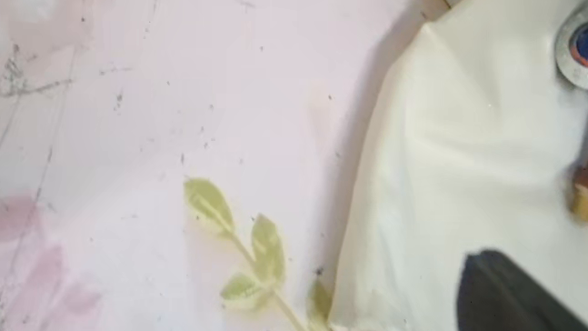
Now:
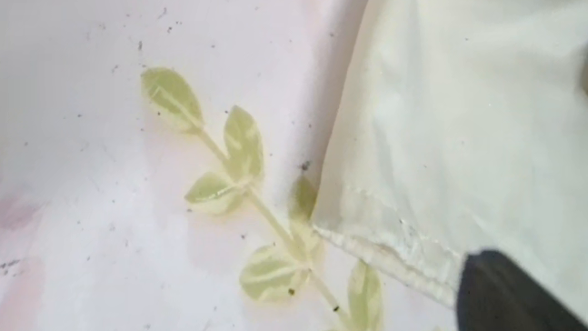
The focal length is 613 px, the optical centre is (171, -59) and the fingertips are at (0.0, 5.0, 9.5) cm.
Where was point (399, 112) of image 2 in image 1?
[398, 224]
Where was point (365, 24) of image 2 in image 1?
[367, 145]
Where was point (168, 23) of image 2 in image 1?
[205, 139]
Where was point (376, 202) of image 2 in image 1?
[385, 300]
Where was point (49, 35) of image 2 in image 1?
[110, 146]
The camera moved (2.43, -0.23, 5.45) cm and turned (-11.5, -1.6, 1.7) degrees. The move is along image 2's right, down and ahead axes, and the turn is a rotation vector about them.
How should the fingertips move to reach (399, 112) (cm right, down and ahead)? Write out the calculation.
Match in image 1: (398, 224)
Lens distortion: small, but non-square pixels can throw off triangulation
Depth ≈ 23.3 cm
Right of the camera ≈ 8.7 cm
Down from the camera ≈ 6.1 cm
Offset = (right, down, depth) - fingertips = (8.7, 6.1, 23.3) - (0.0, 5.0, 9.5) = (8.7, 1.1, 13.8) cm
Between the fingers? no
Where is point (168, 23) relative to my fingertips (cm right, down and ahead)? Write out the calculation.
Match in image 1: (205, 139)
Lens distortion: small
Without the rotation = (205, 139) rotated by (11.5, 1.6, -1.7) degrees = (224, 9)
Parallax in x = 224 - 168 = 56 px
Pixels from centre = 224 - 171 = 53 px
Depth = (focal length * move right - pixels from centre * move ahead) / parallax = (613 * 2.43 - 53 * 5.45) / 56 = (1489.59 - 288.85) / 56 = 1200.74 / 56 = 21.4 cm
Right of the camera ≈ -0.1 cm
Down from the camera ≈ 2.7 cm
Offset = (right, down, depth) - fingertips = (-0.1, 2.7, 21.4) - (0.0, 5.0, 9.5) = (-0.1, -2.3, 11.9) cm
Between the fingers? no
